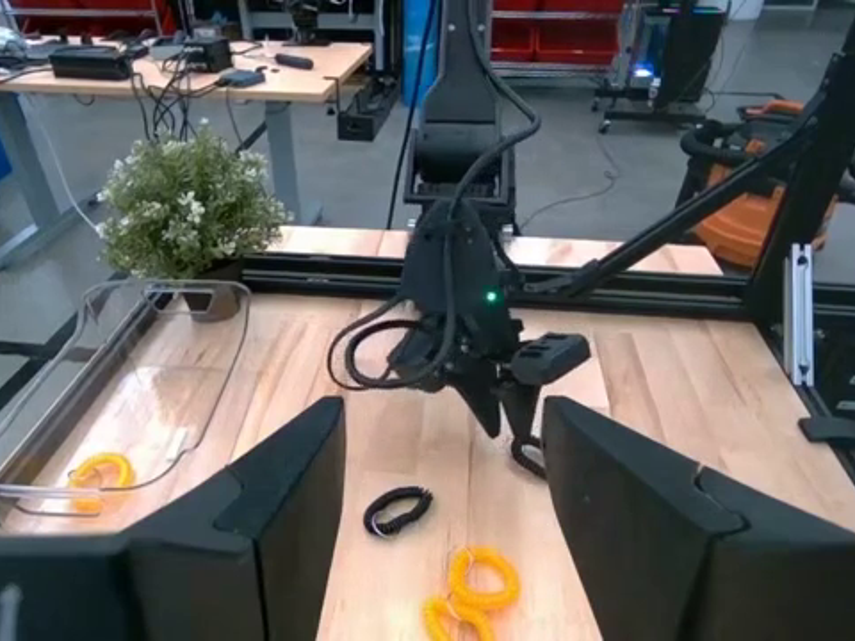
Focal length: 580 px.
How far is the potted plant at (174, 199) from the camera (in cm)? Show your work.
Real size ≈ 18.3 cm
Opposite edges: (103, 197), (281, 203)
Size in pixels = √((281 - 103)² + (203 - 197)²) = 178 px
Depth = focal length · real size / size in pixels = 580 · 18.3 / 178 = 59.6 cm
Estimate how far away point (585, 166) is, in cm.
320.6
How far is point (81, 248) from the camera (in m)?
2.585
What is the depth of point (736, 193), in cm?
59.9
